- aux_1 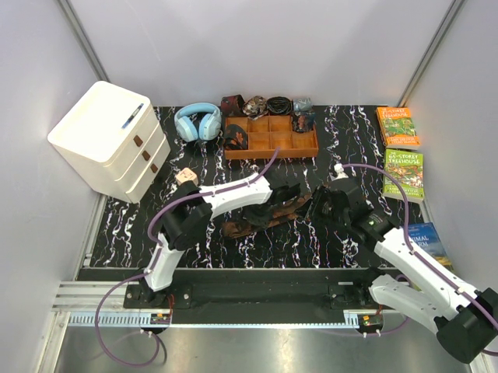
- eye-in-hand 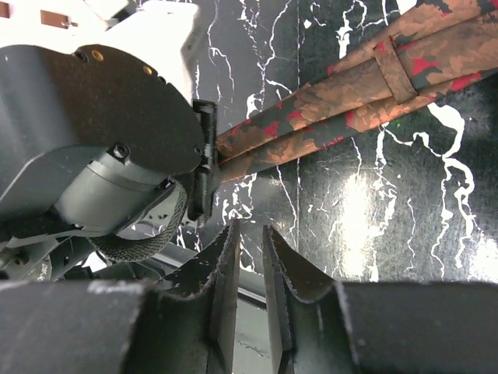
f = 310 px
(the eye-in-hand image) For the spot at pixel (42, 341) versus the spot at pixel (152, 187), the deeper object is the spot at pixel (152, 187).
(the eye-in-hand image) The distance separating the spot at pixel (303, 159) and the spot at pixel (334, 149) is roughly 3 cm.
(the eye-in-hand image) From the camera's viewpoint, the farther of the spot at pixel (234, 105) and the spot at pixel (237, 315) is the spot at pixel (237, 315).
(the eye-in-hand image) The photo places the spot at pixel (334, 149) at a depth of 27 cm.
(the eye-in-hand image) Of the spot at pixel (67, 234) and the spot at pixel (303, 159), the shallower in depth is the spot at pixel (67, 234).
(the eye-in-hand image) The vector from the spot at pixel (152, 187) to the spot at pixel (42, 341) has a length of 8 cm.
